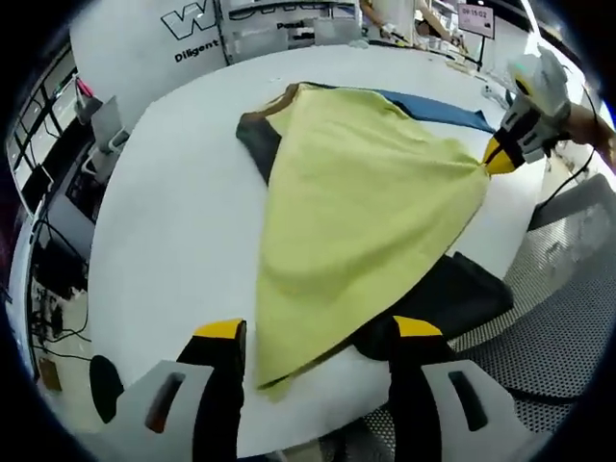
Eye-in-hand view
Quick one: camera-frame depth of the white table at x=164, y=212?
204 mm
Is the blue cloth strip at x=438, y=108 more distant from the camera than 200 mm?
yes
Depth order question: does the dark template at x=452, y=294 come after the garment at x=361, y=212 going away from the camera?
no
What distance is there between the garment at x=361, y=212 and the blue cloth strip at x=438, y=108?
337 mm
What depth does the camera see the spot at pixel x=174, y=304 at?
145 mm
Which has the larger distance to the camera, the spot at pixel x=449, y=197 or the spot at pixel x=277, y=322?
the spot at pixel x=449, y=197
